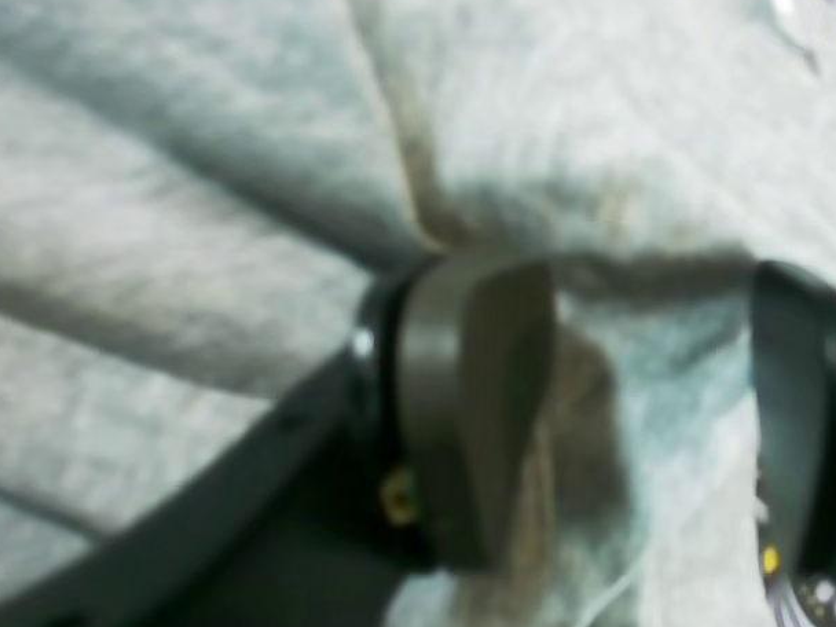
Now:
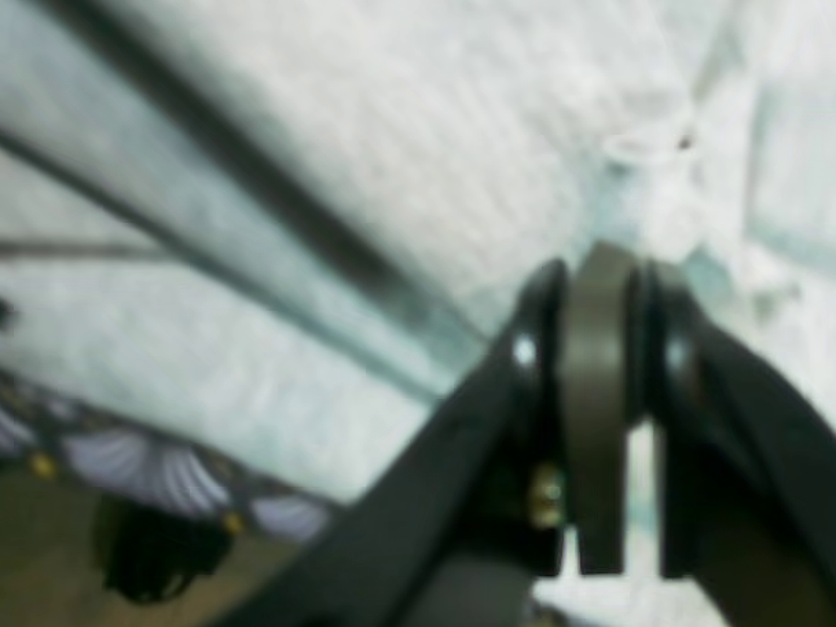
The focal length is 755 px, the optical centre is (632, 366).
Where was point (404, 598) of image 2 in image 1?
on the gripper
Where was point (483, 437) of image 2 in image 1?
on the gripper
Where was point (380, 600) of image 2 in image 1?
on the gripper
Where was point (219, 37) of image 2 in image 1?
out of view
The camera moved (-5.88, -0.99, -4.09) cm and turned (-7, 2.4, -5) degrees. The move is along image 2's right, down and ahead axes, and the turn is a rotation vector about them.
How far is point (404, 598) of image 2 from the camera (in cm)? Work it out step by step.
Same point in image 1: it moves with the camera, so can't triangulate
Depth ≈ 6.1 cm
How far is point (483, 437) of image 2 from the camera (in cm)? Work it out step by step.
Same point in image 1: it moves with the camera, so can't triangulate
Depth ≈ 8.2 cm
